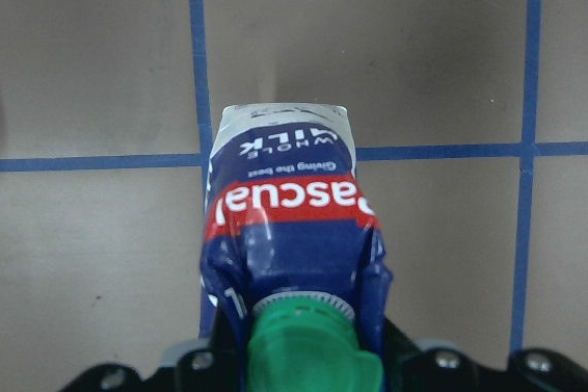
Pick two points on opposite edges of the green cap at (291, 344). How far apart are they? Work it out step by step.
Actual span ≈ 2.9 cm
Endpoints: (248, 344), (357, 344)
Apparent span = 357 - 248 = 109 px
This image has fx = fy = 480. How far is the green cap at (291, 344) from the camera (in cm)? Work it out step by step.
Distance from the camera = focal length · actual span / apparent span = 480 · 2.9 / 109 = 12.8 cm
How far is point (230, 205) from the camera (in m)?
0.16
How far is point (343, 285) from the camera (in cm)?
14.3
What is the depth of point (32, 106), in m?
0.36
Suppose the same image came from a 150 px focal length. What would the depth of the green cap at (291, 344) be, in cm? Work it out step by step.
Distance from the camera = focal length · actual span / apparent span = 150 · 2.9 / 109 = 4.0 cm
